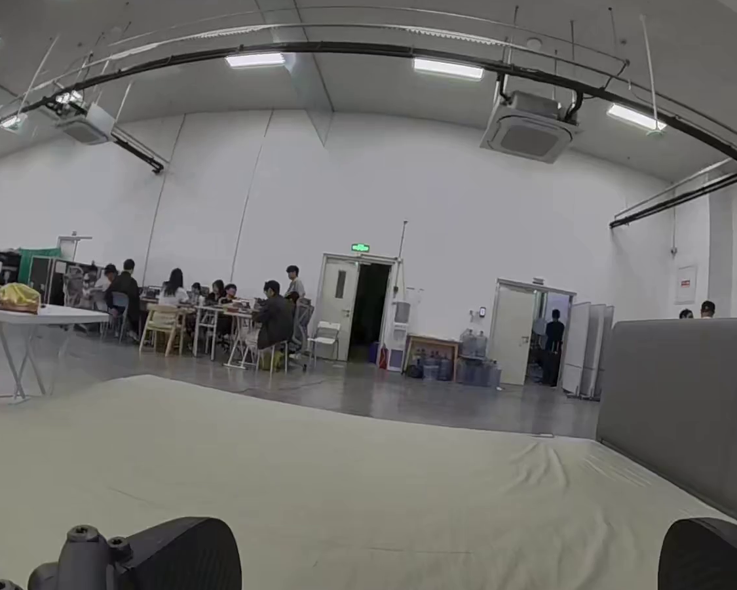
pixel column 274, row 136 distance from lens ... 7.91 metres
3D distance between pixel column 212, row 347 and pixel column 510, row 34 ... 6.31 metres
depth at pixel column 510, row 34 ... 4.39 metres
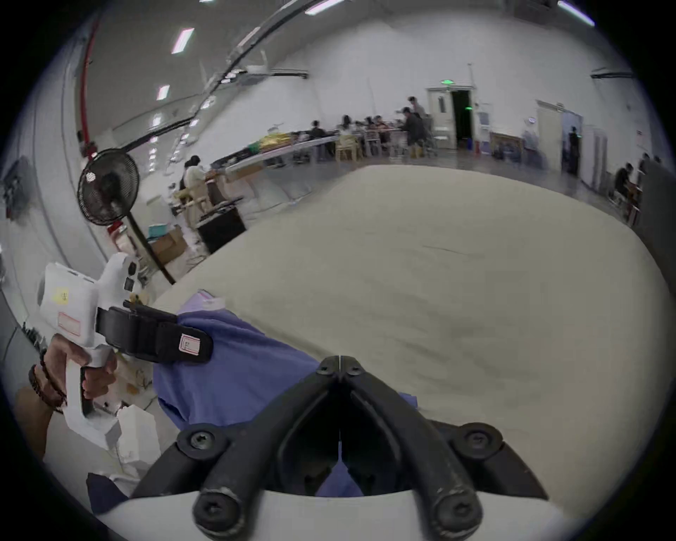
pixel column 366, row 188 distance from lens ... 0.81 metres
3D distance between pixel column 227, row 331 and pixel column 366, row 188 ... 0.76 metres
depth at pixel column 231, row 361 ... 0.23 metres
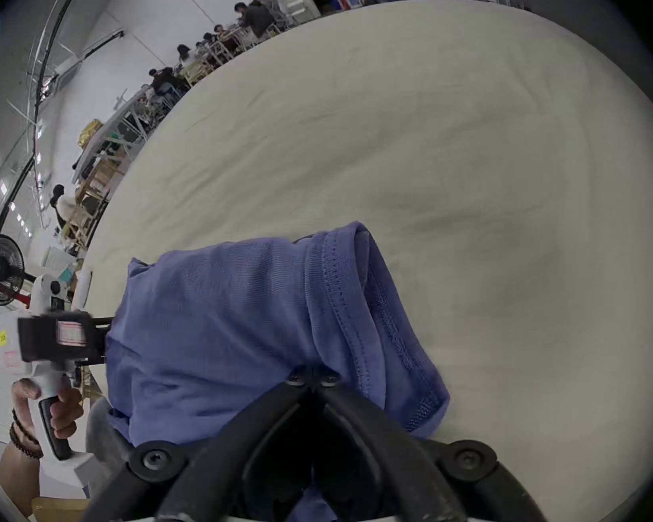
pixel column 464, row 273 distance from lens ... 0.10 metres
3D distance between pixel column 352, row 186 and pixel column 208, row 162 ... 0.23 metres
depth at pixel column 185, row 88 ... 3.72 metres
